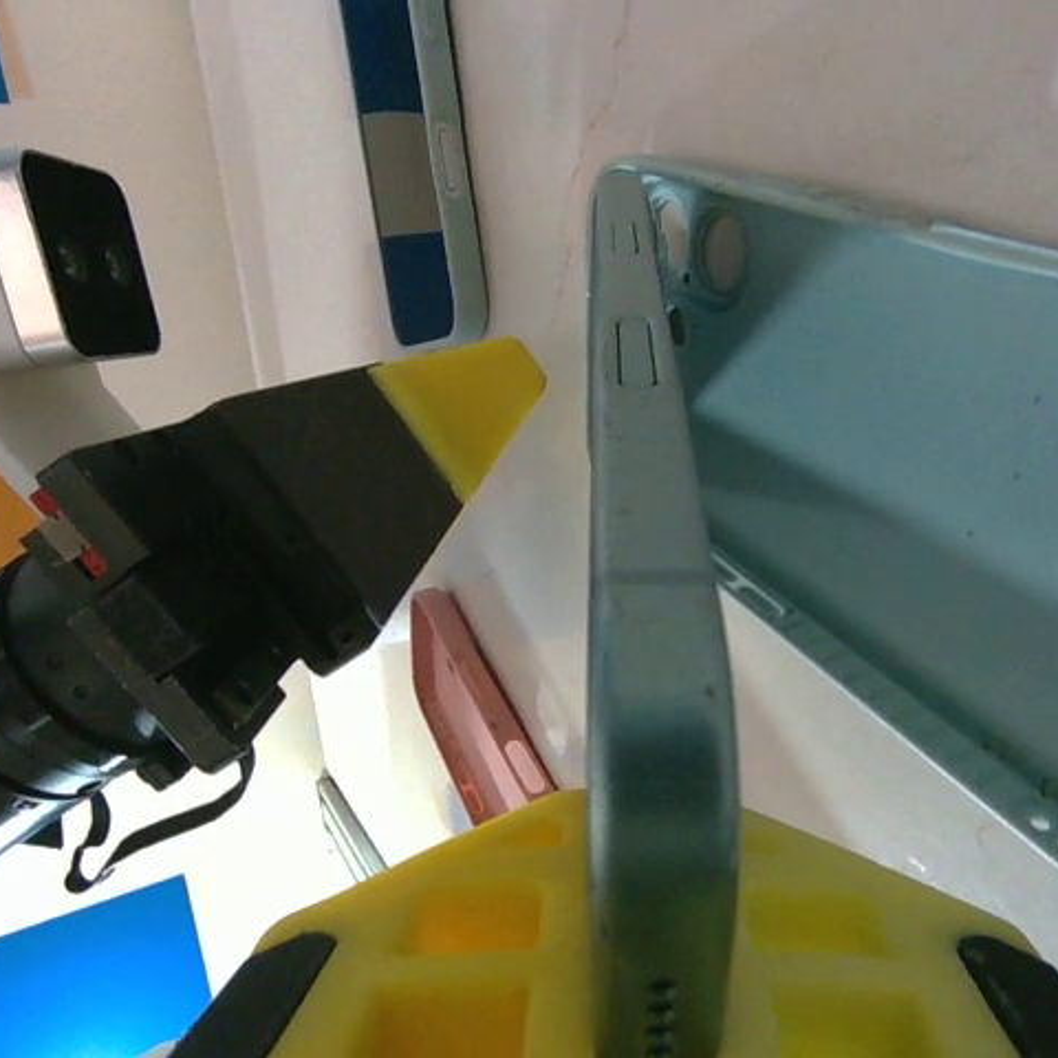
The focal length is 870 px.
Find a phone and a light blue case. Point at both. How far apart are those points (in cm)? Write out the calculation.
Phone: at (397, 38), depth ≈ 26.4 cm
Light blue case: at (1019, 483), depth ≈ 11.9 cm
Gap in the image plane ≈ 19.2 cm
Depth gap = 26.4 − 11.9 = 14.5 cm
Total distance = √(gap in the image plane² + depth gap²) = √(19.2² + 14.5²) = 24.1 cm
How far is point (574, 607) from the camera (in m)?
0.25
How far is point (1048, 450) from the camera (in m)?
0.12
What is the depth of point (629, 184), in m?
0.15
